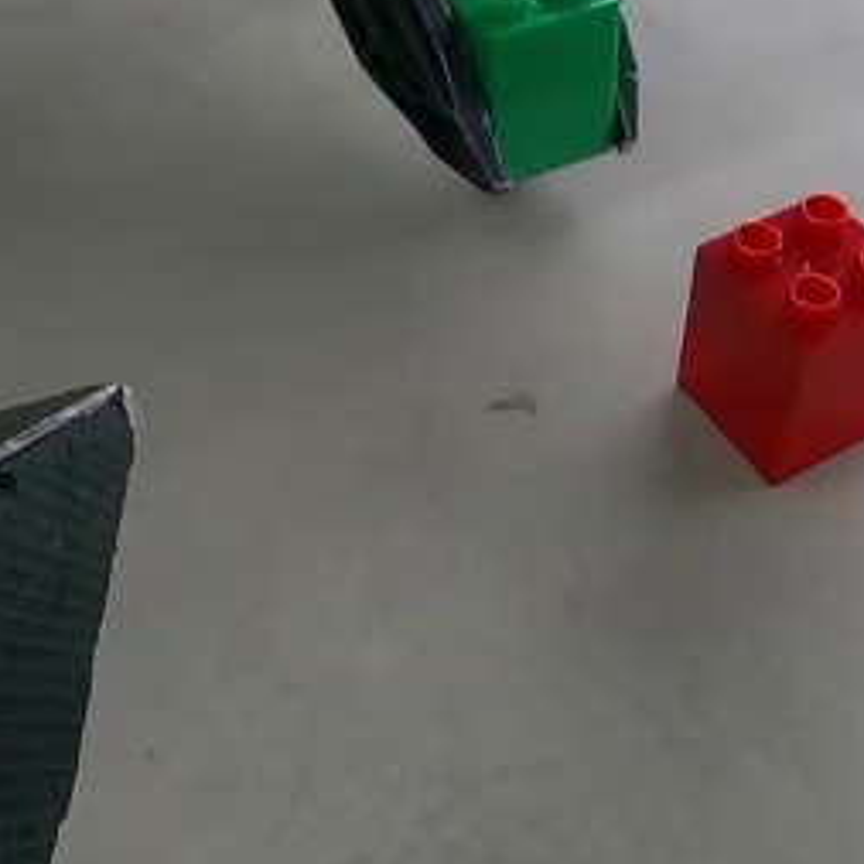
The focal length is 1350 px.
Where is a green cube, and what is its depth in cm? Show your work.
Location: (534, 15)
Opposite edges: (482, 72), (618, 27)
Span in the image = √((618 − 482)² + (72 − 27)²) = 143 px
Physical span ≈ 2.9 cm
Depth = focal length × physical span / span in the image = 1350 × 2.9 / 143 = 27.4 cm
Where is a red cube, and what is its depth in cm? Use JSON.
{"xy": [807, 309], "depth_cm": 21.3}
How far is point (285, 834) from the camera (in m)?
0.190
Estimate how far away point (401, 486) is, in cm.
23.4
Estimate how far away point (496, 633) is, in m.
0.213
